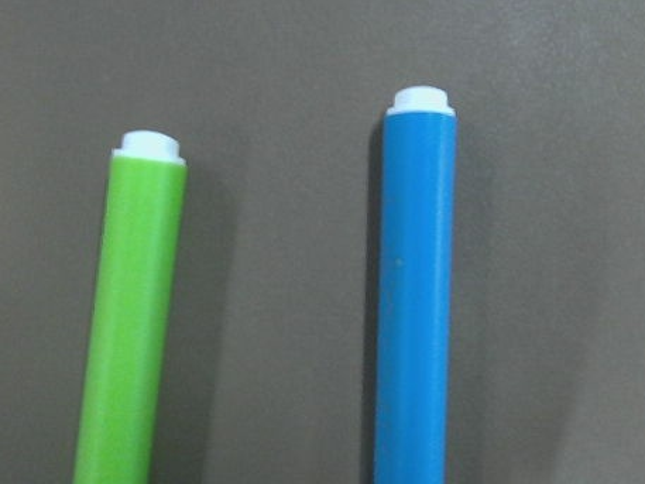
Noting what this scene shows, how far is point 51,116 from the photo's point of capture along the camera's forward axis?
151 millimetres

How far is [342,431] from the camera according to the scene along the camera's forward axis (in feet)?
0.500

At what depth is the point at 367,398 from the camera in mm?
152

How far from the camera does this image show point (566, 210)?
151 mm

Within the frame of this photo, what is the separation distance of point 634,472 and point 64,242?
14.4 cm

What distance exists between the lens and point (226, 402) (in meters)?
0.152

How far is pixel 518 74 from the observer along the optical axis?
15.0cm

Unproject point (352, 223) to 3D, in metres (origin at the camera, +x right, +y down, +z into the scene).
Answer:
(0.007, -0.004, 0.151)

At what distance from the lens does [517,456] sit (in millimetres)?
153

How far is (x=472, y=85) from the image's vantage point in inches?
5.92

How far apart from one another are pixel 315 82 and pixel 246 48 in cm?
1.8

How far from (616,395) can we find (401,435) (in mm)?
54

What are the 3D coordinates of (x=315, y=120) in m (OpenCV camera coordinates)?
(-0.002, -0.028, 0.151)

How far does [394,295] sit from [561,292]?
0.135 feet

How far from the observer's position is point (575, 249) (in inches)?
5.96

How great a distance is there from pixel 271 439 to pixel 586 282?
0.270 ft

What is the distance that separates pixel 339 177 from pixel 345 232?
13 mm

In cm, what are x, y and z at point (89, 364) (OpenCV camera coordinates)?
(-4.9, 2.6, 14.1)
